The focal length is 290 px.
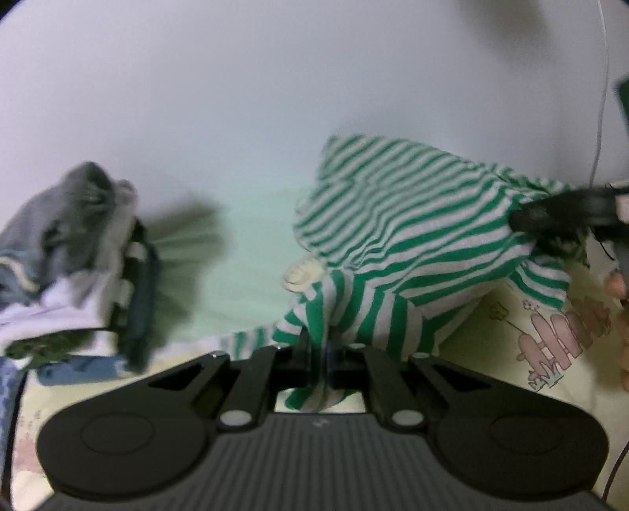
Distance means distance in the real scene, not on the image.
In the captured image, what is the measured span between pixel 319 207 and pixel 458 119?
10.18 inches

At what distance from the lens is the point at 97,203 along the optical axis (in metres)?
0.206

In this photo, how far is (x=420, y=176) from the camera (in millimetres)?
295

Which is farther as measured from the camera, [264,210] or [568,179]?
[568,179]

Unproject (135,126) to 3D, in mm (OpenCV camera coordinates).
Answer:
(-255, -179, 295)

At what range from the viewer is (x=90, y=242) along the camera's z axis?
19.3 centimetres

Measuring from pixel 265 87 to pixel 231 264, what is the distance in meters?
0.223

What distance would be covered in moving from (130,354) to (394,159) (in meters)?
0.356

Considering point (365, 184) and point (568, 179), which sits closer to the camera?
point (365, 184)

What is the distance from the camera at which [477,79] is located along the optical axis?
32.8 cm

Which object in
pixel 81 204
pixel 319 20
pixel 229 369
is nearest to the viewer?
pixel 229 369

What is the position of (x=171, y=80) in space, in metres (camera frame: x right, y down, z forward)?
(-0.191, -0.223, 0.272)

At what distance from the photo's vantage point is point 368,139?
34.6cm

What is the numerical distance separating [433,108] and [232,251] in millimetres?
341

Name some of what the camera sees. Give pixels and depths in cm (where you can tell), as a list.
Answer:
- pale green sheet (244, 267): 31.9 cm
- green-and-white striped shirt (413, 236)

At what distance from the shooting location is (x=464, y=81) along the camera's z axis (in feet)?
1.087

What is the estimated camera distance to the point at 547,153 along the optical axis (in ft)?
1.380

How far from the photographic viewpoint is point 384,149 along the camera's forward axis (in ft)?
1.088
